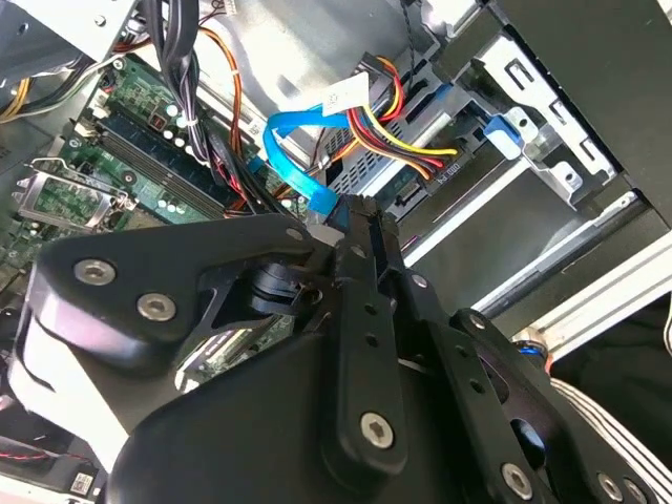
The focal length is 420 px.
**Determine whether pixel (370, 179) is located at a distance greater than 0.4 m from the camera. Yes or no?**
No

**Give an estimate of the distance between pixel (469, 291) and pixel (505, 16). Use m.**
0.146 m

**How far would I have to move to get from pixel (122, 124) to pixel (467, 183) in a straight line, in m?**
0.234 m

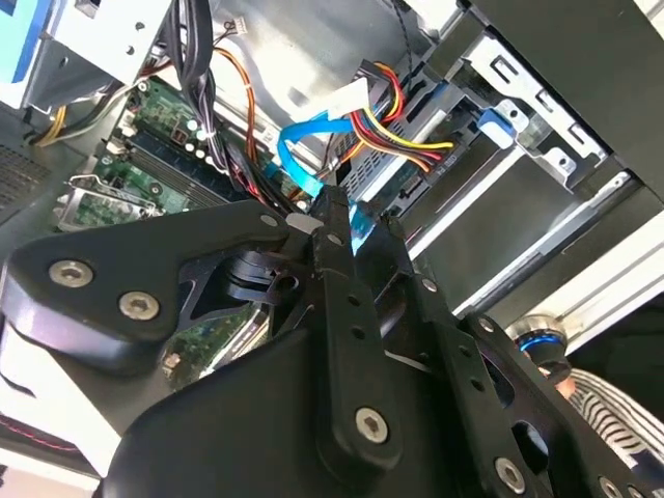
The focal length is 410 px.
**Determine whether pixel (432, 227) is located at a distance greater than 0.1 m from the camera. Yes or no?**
Yes

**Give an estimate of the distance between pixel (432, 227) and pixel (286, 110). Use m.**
0.175 m

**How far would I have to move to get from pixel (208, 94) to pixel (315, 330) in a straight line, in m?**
0.205 m

